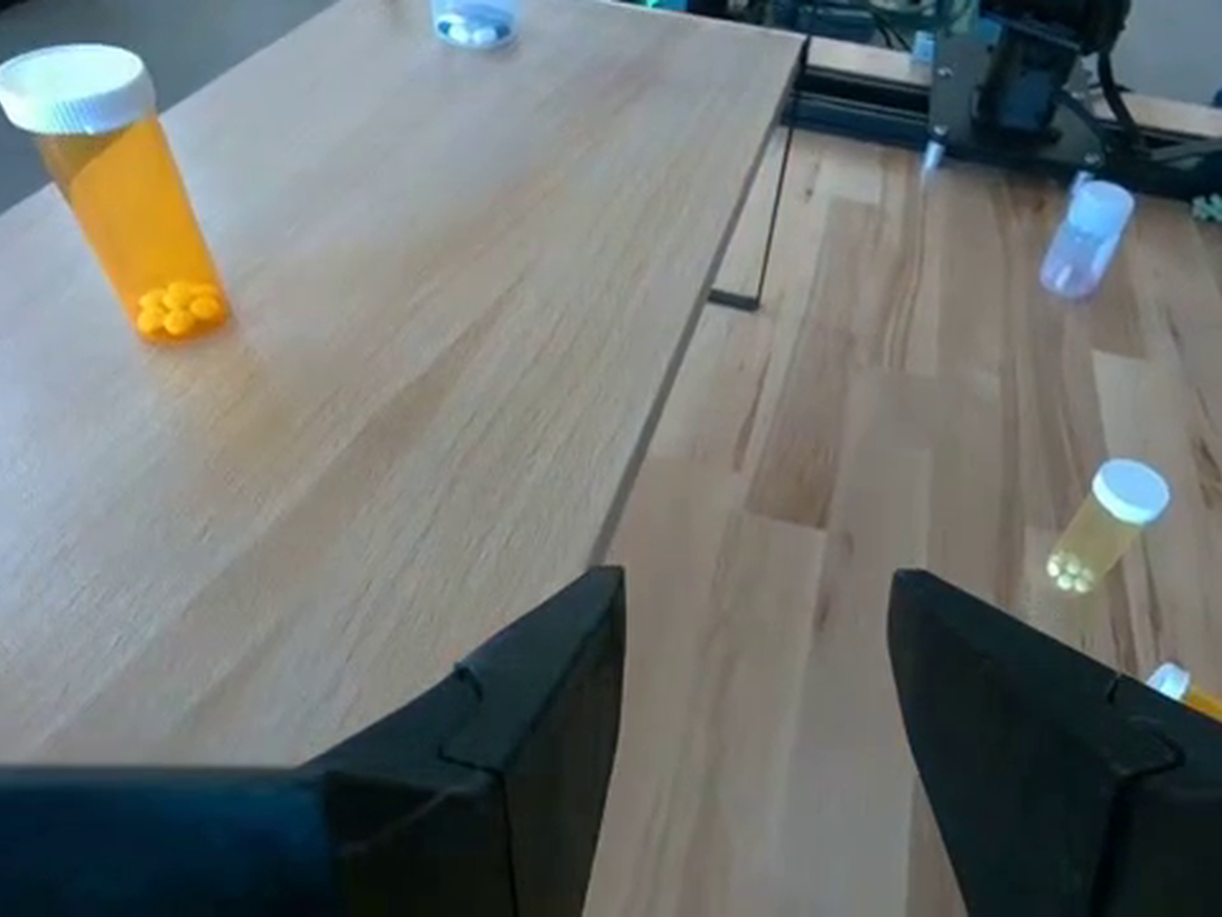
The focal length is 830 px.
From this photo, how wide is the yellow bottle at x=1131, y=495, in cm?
2.4cm

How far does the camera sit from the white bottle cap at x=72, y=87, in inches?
6.3in

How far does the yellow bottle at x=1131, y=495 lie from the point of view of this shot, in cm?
31.4cm

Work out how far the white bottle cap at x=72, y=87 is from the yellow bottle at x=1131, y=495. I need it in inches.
13.3in

